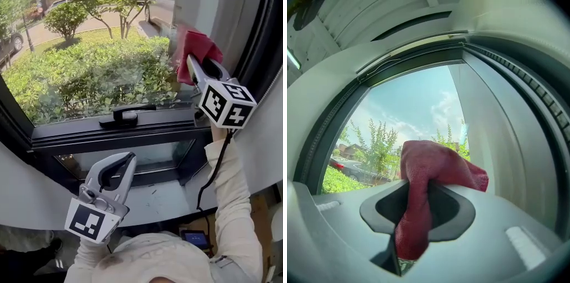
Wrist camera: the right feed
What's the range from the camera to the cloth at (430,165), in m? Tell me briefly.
Close to 0.097 metres.

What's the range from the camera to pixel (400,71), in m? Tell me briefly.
Close to 0.386 metres.

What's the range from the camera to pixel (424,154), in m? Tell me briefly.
Close to 0.104 metres.

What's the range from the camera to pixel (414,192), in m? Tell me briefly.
Close to 0.088 metres.

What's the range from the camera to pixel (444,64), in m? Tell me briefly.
Close to 0.369 metres.

